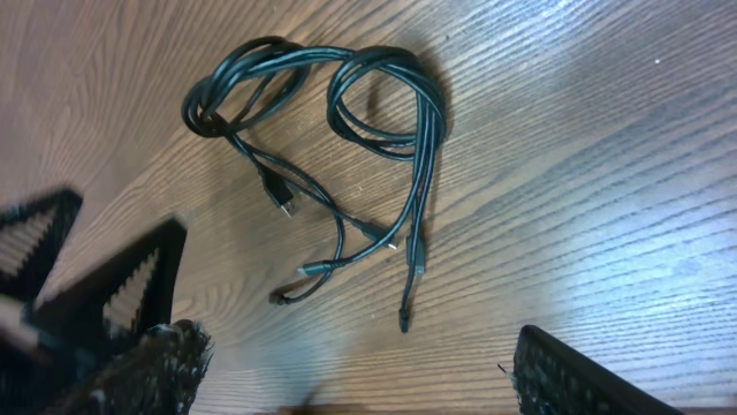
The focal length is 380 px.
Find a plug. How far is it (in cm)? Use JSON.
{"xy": [278, 190], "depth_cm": 32.9}
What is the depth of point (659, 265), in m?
0.22
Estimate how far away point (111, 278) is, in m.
0.17
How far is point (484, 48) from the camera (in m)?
0.22
